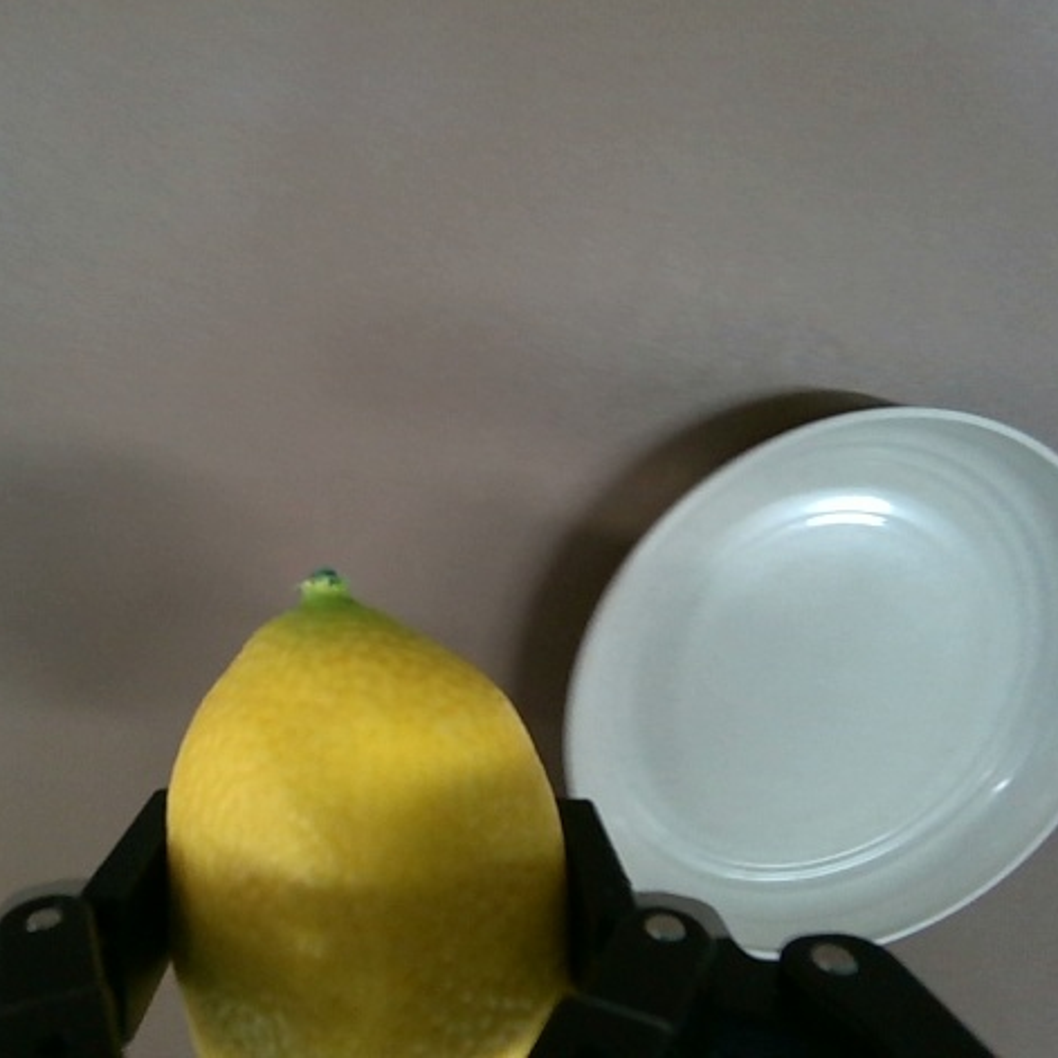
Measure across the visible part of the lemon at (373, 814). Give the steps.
True size: about 5.7 cm
Edge pixels: (169, 814), (555, 814)
Size in the image = 555 - 169 = 386 px
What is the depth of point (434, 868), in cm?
11.2
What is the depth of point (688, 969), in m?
0.10
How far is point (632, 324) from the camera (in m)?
0.26
